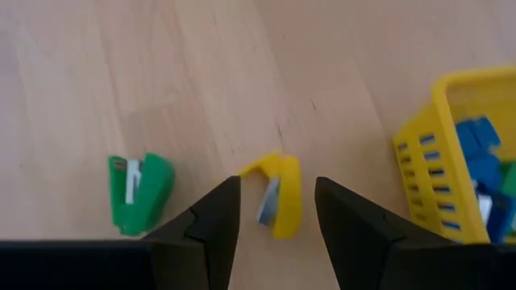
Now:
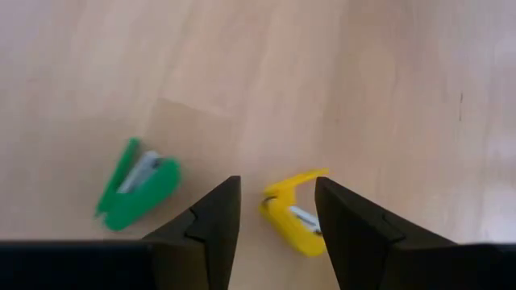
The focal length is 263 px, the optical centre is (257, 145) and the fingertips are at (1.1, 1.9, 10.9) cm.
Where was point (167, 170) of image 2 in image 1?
[155, 167]
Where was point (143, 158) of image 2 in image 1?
[129, 168]
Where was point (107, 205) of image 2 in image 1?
[121, 217]
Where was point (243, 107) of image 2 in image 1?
[193, 84]
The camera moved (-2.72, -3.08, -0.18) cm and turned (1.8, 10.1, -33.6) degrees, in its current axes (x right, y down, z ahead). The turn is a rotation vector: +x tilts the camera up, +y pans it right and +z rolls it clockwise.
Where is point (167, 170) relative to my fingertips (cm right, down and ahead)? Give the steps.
Same point in image 1: (155, 167)
Lens distortion: small
Without the rotation = (155, 167) rotated by (-1.8, -10.1, 33.6) degrees = (103, 98)
Disparity in y = 98 − 170 = -72 px
Pixels from centre = 98 − 145 = -47 px
Depth = (focal length × move down − pixels from centre × move ahead) / disparity = (263 × (-3.08) − (-47) × (-0.18)) / (-72) = (-810.04 − 8.46) / (-72) = -818.5 / (-72) = 11.4 cm
Right of the camera = (x − centre x) × depth / focal length = (167 − 257) × 11.4 / 263 = -3.9 cm
Down from the camera = (y − centre y) × depth / focal length = (170 − 145) × 11.4 / 263 = 1.1 cm
Offset = (right, down, depth) − fingertips = (-3.9, 1.1, 11.4) − (1.1, 1.9, 10.9) = (-5.0, -0.8, 0.5) cm
Would the fingertips close on that exact spot? maybe
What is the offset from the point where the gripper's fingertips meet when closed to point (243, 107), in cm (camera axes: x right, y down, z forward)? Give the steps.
Same point in image 1: (193, 84)
Lens distortion: small
Without the rotation = (193, 84) rotated by (-1.8, -10.1, 33.6) degrees = (190, 50)
Disparity in y = 50 − 107 = -57 px
Pixels from centre = 50 − 145 = -95 px
Depth = (focal length × move down − pixels from centre × move ahead) / disparity = (263 × (-3.08) − (-95) × (-0.18)) / (-57) = (-810.04 − 17.1) / (-57) = -827.14 / (-57) = 14.5 cm
Right of the camera = (x − centre x) × depth / focal length = (243 − 257) × 14.5 / 263 = -0.8 cm
Down from the camera = (y − centre y) × depth / focal length = (107 − 145) × 14.5 / 263 = -2.1 cm
Offset = (right, down, depth) − fingertips = (-0.8, -2.1, 14.5) − (1.1, 1.9, 10.9) = (-1.9, -4.0, 3.6) cm
Would the fingertips close on that exact spot? no
